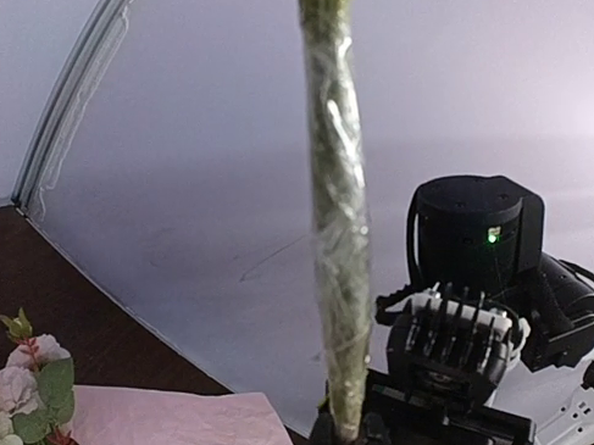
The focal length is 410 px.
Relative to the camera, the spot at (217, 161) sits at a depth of 0.57m.
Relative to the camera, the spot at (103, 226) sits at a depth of 0.62m.
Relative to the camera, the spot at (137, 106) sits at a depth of 0.58m.
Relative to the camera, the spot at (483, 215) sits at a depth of 0.18m.
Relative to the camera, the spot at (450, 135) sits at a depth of 0.50m.
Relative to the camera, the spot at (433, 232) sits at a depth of 0.20m.
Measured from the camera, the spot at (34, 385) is 0.31m away.
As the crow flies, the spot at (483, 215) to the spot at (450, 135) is 0.35m.
